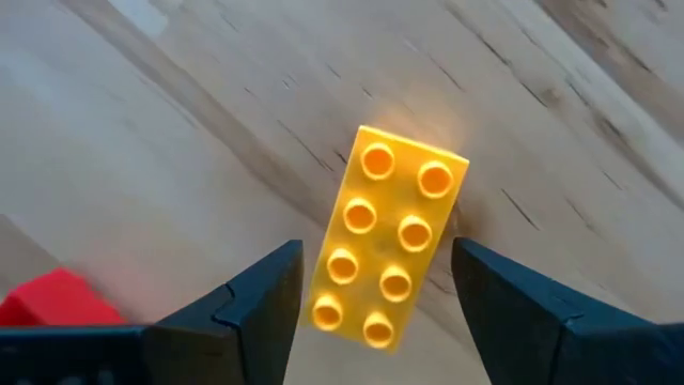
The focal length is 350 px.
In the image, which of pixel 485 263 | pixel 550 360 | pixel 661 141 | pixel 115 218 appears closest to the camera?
pixel 550 360

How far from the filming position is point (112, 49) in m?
0.120

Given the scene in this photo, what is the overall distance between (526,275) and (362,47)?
8.1 cm

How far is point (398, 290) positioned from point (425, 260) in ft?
0.039

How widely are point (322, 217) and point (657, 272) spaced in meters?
0.114

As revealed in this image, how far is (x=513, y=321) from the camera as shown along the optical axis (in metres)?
0.073

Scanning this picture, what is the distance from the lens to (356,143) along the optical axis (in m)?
0.097

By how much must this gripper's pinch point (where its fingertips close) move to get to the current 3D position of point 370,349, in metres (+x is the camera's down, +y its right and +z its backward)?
(0.040, -0.002, -0.022)

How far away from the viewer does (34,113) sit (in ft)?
0.421

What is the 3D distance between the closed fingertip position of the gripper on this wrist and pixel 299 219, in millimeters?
33

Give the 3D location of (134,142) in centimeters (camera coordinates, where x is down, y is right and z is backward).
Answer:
(-1.9, -7.8, -12.6)

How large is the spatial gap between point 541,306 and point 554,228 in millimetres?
61

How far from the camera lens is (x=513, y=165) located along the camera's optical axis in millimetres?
112

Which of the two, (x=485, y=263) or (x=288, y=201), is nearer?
(x=485, y=263)

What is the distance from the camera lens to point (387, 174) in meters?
0.094

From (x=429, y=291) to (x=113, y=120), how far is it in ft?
0.426

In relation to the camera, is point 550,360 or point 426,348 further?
point 426,348

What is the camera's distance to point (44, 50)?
123 millimetres

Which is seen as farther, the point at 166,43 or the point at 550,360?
the point at 166,43

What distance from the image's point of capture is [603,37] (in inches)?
4.04

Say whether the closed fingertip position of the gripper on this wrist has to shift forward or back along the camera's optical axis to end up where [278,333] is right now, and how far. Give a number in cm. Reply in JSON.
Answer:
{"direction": "back", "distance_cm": 3.0}

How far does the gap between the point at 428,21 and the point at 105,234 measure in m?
0.141

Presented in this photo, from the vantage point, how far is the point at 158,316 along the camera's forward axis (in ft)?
0.455

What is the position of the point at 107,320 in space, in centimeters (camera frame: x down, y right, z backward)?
(4.8, -9.1, -13.0)

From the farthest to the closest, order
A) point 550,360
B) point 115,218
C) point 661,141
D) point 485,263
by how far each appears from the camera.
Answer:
point 115,218
point 661,141
point 485,263
point 550,360

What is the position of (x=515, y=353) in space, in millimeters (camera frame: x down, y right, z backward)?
(34, 36, -73)

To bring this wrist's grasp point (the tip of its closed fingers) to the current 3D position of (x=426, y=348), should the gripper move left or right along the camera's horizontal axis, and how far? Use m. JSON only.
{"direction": "right", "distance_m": 0.019}
